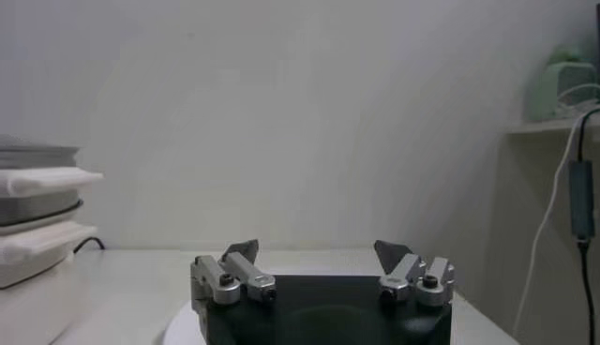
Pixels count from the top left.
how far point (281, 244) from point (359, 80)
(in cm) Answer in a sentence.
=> The straight-line distance between point (281, 244) and point (359, 80) is 40.7 cm.
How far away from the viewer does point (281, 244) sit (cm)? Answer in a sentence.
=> From the lens, point (281, 244) is about 69.9 cm away.
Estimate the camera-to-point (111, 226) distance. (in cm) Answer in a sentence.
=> The estimated depth of point (111, 226) from the camera is 66.8 cm.
